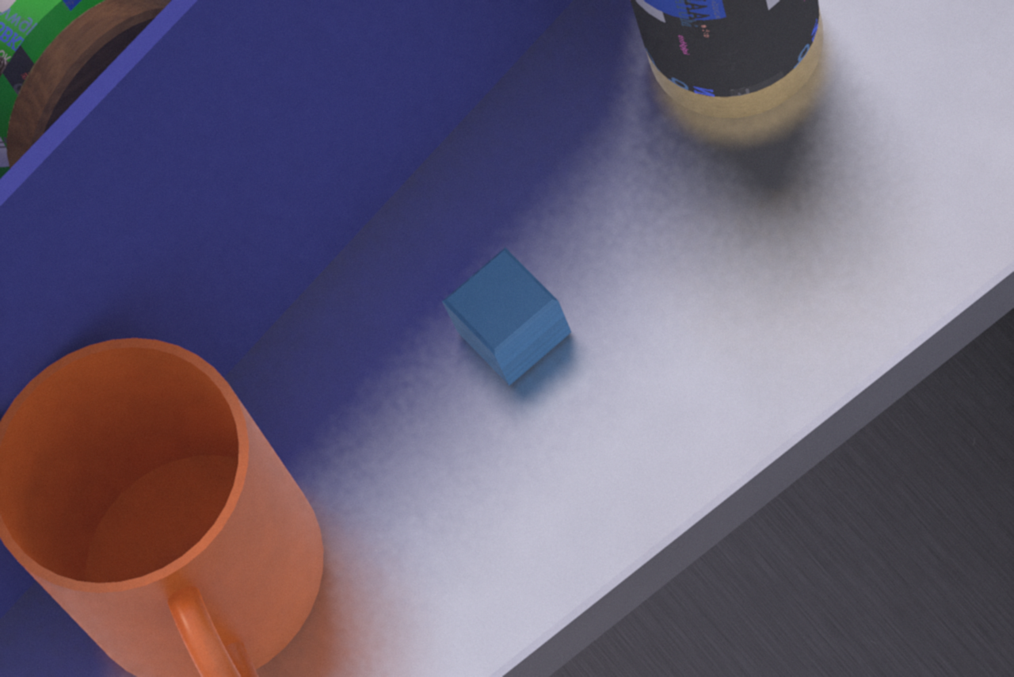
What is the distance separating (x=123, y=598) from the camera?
92.8 cm

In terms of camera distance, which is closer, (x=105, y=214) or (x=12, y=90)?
(x=105, y=214)

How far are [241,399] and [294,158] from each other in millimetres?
90

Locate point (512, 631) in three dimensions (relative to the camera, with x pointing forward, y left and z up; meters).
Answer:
(0.992, -0.002, -0.092)

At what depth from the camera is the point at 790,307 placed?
1.019 meters

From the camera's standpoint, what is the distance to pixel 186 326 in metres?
1.009

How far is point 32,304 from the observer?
36.73 inches

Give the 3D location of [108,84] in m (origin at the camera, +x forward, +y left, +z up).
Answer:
(0.900, 0.114, 0.072)

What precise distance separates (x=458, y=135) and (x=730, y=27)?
11.6 cm

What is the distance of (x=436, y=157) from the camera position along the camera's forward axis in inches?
41.99

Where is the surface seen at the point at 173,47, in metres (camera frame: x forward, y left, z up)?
(0.911, 0.096, 0.084)

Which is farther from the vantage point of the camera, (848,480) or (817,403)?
(848,480)

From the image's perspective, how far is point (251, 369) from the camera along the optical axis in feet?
3.435

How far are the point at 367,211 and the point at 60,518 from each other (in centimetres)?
14.9

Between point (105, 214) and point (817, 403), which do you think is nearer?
point (105, 214)

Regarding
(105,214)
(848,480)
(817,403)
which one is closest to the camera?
(105,214)

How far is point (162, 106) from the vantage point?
925mm

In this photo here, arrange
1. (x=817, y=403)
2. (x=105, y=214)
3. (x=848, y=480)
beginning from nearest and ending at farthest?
1. (x=105, y=214)
2. (x=817, y=403)
3. (x=848, y=480)

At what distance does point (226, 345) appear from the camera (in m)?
1.037

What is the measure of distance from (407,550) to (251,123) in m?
0.148

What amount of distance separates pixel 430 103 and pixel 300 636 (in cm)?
18.2

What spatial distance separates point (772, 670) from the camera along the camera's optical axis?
1.741 metres

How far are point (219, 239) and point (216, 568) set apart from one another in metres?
0.115
